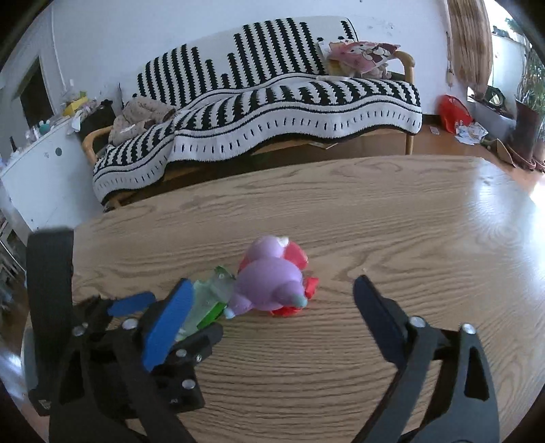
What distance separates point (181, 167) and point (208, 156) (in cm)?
12.6

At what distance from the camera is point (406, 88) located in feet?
2.08

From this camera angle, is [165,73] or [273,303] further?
[165,73]

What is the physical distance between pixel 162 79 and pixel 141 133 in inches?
19.08

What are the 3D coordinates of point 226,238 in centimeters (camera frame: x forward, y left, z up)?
(25.3, 5.8, -1.8)

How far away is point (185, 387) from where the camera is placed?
0.07 metres

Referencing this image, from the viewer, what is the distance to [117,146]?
81.7 cm

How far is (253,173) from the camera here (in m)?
0.34

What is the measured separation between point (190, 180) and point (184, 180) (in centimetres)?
3.9

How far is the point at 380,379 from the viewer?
111mm

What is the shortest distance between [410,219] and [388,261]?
70 millimetres

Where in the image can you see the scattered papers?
(472, 131)

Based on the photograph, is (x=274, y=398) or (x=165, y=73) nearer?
(x=274, y=398)

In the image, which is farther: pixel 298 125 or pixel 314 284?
pixel 298 125

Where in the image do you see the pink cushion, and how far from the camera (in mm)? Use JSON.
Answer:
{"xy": [363, 55], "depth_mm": 685}

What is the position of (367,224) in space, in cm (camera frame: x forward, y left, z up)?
(22.3, -10.7, -0.1)

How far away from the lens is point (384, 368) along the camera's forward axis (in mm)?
117

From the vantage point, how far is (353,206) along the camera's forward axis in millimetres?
248

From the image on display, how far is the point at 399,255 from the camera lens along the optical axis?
0.19m
